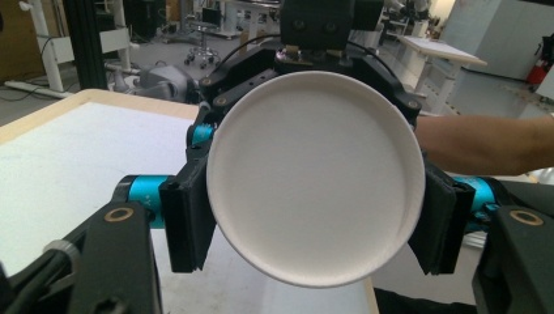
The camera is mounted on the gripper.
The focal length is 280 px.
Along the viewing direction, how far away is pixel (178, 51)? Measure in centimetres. 368.2 centimetres
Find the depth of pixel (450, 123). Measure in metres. 0.370 metres
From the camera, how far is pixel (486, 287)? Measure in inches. 2.5 inches
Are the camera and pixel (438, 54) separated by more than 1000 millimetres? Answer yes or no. yes
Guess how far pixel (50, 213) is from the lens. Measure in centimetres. 31.2 centimetres
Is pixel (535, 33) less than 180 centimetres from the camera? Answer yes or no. no
